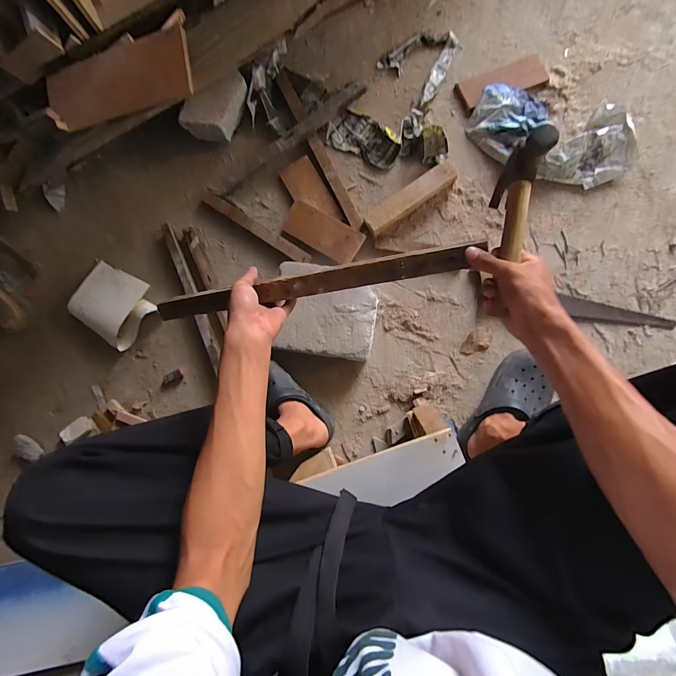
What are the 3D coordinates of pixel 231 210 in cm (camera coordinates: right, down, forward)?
(-27.7, -33.1, 86.8)

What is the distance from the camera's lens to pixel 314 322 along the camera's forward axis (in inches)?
29.42

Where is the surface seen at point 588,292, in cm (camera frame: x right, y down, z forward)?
(55.9, -10.2, 74.8)

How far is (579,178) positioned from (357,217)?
1.683 ft

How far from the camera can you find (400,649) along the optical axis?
0.911 feet

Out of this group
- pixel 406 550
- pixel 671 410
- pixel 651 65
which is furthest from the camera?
pixel 651 65

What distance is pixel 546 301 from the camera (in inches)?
14.26

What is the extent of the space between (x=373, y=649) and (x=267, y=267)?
0.739 metres

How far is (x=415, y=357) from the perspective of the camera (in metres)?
0.778

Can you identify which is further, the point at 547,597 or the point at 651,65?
the point at 651,65

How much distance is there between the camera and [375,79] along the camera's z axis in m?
0.874

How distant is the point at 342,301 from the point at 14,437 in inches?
34.51

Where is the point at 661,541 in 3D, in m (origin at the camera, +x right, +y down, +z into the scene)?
(0.247, 0.155, 0.256)

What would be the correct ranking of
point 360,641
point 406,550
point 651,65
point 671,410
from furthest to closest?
point 651,65 > point 406,550 > point 671,410 > point 360,641

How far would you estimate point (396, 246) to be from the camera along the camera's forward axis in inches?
31.52

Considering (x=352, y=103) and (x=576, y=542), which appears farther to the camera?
(x=352, y=103)

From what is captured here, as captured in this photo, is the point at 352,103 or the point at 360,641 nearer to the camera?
the point at 360,641

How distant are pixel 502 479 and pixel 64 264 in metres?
1.142

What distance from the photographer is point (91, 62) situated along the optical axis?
0.882 metres

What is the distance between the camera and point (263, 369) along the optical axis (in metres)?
0.410

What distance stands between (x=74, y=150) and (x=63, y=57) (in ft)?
0.909

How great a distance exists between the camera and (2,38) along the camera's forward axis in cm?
86.9

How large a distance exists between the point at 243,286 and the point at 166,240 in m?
0.555
